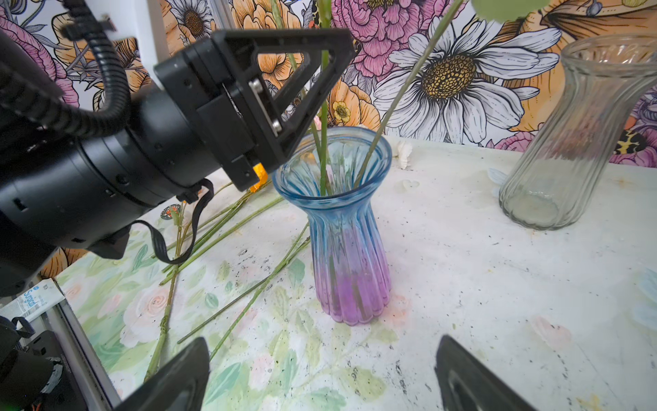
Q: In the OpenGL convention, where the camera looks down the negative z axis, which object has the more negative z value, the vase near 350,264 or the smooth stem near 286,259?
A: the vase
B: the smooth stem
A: B
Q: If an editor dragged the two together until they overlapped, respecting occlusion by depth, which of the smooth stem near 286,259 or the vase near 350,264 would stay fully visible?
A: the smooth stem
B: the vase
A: B
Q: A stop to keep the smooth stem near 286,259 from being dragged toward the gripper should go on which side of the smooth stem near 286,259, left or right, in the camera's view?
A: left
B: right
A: B
